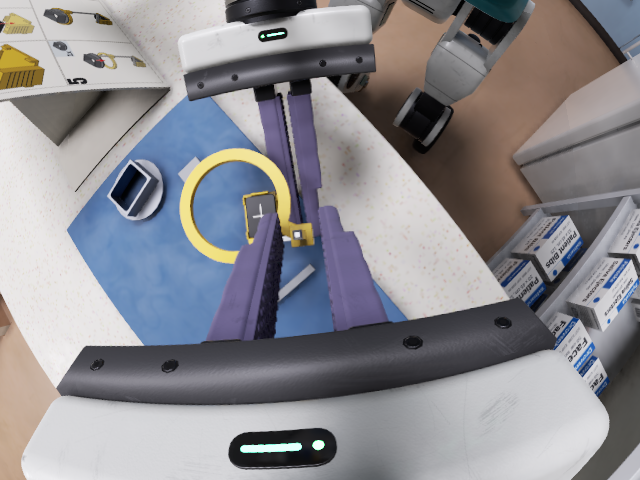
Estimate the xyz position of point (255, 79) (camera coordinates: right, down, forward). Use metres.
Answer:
(-0.042, -0.105, 0.196)

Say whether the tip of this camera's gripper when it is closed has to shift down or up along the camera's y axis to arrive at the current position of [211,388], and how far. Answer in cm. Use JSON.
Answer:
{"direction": "down", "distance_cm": 4.0}

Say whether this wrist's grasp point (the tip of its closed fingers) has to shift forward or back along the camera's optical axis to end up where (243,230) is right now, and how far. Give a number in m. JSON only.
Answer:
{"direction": "forward", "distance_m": 0.135}

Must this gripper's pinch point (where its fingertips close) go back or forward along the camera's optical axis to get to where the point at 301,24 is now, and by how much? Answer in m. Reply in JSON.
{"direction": "back", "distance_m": 0.030}

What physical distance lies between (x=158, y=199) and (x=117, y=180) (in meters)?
0.055

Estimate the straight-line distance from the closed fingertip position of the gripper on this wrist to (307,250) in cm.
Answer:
13.5

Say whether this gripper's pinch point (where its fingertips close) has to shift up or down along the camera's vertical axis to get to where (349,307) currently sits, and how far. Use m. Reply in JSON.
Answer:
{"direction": "down", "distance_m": 0.030}

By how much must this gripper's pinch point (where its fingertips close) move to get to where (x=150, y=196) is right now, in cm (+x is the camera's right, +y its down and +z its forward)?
(-18.0, -4.1, 13.0)

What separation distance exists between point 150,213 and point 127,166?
6.0 cm

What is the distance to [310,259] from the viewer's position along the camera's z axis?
13.44 inches

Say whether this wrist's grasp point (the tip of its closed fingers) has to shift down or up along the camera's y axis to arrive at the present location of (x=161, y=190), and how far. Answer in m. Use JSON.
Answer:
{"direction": "up", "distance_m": 0.047}

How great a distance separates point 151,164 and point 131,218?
6.7cm

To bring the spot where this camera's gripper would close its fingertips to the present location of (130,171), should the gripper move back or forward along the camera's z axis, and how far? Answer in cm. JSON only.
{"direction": "forward", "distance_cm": 12.1}

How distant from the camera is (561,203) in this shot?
2.989 ft

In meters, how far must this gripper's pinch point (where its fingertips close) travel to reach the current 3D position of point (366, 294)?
0.105

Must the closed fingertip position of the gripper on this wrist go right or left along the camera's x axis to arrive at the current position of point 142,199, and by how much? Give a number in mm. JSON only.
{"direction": "left", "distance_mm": 185}

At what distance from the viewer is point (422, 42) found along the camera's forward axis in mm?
1189

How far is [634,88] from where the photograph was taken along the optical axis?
0.522 m

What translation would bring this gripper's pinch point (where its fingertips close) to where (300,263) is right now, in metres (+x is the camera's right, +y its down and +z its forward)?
(-0.008, 0.033, 0.134)

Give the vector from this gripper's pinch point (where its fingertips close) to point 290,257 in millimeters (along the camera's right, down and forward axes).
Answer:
(-19, 26, 134)
